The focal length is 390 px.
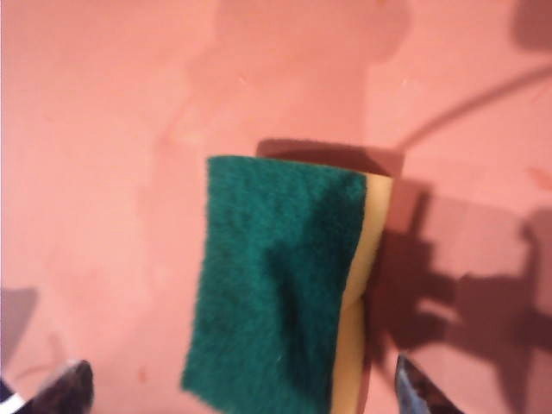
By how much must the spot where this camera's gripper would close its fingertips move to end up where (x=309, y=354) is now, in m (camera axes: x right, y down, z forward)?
(0.019, 0.016, 0.045)

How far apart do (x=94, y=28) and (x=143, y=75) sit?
7.1cm

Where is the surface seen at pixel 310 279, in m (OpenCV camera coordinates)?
(0.010, 0.027, 0.141)

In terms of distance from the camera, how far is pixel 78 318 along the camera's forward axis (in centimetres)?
28.1

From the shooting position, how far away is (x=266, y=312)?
15.2cm

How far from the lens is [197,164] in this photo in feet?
0.703

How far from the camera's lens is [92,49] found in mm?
275

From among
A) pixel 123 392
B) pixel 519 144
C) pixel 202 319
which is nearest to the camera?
pixel 519 144

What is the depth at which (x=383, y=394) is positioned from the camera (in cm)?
15.4

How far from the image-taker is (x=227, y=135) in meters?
0.202

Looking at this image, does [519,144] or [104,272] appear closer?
[519,144]

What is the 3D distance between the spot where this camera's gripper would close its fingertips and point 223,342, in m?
0.072

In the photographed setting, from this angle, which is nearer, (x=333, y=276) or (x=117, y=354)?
(x=333, y=276)

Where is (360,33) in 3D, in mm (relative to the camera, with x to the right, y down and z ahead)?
(33, -70, 161)

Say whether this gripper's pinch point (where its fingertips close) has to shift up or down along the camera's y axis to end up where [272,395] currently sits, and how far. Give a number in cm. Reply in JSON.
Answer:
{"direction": "down", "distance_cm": 3.4}

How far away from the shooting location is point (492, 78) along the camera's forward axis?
133 millimetres

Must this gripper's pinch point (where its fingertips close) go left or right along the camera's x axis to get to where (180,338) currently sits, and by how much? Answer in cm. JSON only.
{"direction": "left", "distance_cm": 4.7}

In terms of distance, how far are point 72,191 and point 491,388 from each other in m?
0.282

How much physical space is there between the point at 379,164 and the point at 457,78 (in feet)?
0.133

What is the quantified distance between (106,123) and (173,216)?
0.092 metres

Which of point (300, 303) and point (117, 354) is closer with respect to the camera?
point (300, 303)

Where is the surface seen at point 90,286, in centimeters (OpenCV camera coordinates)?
(-13.1, 5.6, 27.3)

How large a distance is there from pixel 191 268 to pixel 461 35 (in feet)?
0.544

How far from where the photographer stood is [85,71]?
280mm

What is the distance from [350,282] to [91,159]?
215 millimetres

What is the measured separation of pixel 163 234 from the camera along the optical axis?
230 millimetres

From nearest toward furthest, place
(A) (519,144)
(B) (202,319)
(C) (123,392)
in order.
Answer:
(A) (519,144), (B) (202,319), (C) (123,392)
